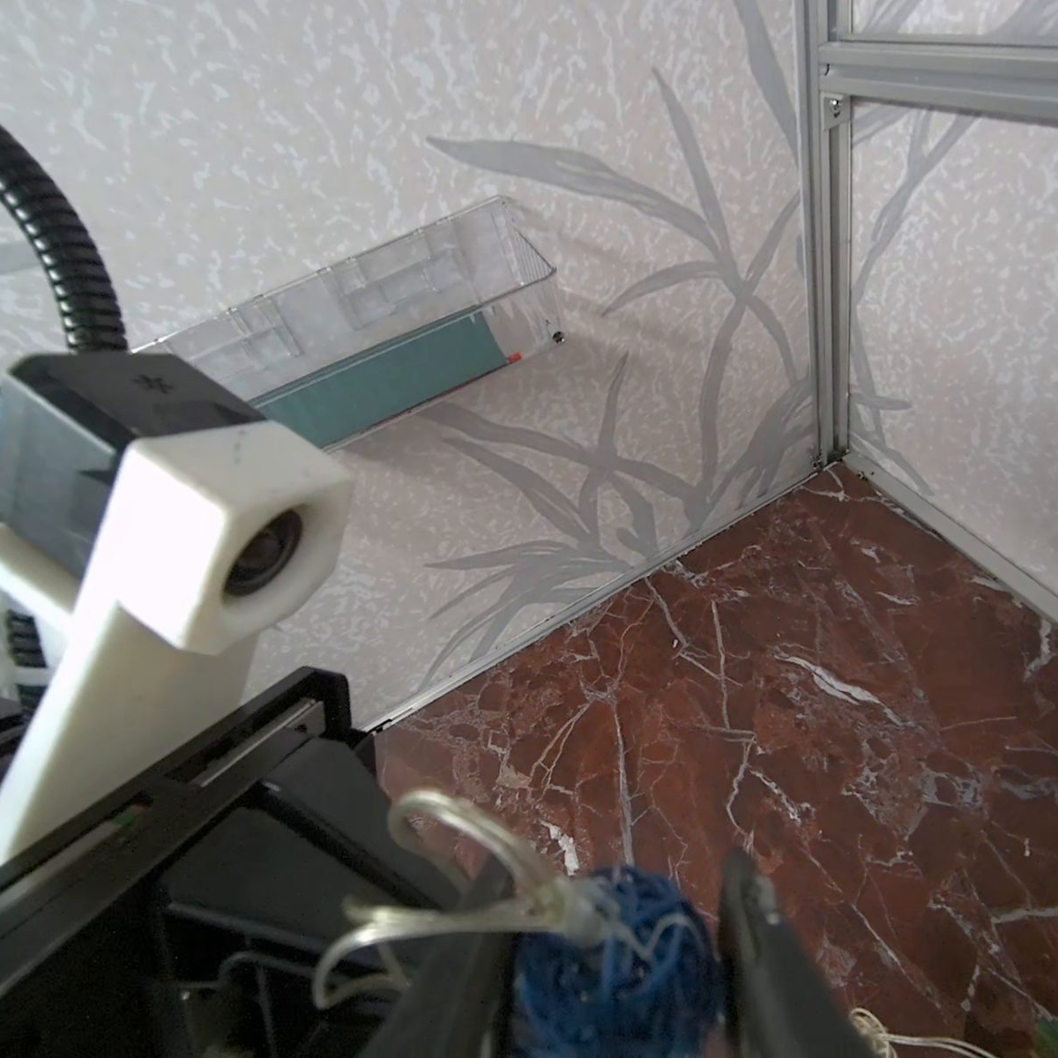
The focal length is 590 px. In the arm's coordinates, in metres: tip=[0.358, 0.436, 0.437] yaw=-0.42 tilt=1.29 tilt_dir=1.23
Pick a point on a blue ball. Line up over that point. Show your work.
Blue ball: at (615, 953)
Where the gripper would land: (616, 872)
Error right in the picture ≈ 0.003 m
Error up in the picture ≈ -0.013 m
Picture right, in the arm's axes = (cos(yaw), sin(yaw)) = (cos(-0.42), sin(-0.42)) = (0.913, -0.408)
Picture up, in the arm's axes = (-sin(yaw), cos(yaw)) = (0.408, 0.913)
Move = error right * picture right + error up * picture up = 0.003 * (0.913, -0.408) + (-0.013) * (0.408, 0.913) = (-0.003, -0.013) m
New position = tip + move = (0.358, 0.436) + (-0.003, -0.013) = (0.355, 0.423) m
Length of the move = sqrt((-0.003)^2 + (-0.013)^2) = 0.013 m
Lined up to begin with (within 0.02 m)? 0.013 < 0.02, so yes
